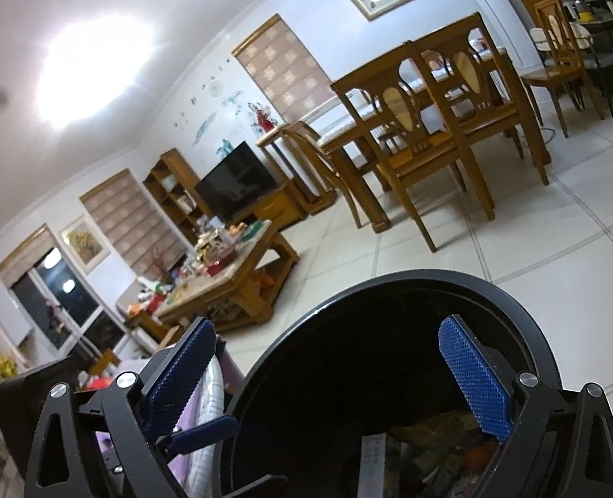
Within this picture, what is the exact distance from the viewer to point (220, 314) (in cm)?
236.9

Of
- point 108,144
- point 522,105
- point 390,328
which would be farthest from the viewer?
point 108,144

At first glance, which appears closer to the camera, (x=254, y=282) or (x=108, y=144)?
(x=254, y=282)

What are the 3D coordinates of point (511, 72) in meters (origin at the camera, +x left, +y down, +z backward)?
(-1.134, -0.998, -1.018)

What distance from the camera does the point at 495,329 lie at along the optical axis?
0.169 metres

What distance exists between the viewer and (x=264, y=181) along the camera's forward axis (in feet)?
11.652

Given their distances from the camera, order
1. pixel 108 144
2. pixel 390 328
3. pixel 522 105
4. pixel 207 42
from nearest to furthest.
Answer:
pixel 390 328 → pixel 522 105 → pixel 207 42 → pixel 108 144

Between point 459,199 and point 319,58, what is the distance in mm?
2476

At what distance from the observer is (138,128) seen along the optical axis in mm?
3861

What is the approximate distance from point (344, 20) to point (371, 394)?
3615 millimetres

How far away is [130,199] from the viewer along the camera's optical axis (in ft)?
13.076

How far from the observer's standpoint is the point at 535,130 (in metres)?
1.175

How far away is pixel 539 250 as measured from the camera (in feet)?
3.082

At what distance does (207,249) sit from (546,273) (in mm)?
2517

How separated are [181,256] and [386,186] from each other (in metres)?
3.485

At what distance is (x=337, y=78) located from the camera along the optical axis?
9.607ft

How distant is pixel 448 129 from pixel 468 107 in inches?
13.78

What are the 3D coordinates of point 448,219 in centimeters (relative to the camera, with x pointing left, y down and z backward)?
(-88.6, -18.4, -159.2)

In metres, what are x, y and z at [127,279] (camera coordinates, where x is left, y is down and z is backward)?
(2.649, 0.453, -3.516)

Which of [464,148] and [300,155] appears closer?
[464,148]

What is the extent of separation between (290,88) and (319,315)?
3.570 meters

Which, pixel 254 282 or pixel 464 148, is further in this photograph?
pixel 254 282

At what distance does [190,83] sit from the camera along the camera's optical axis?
3.401 m
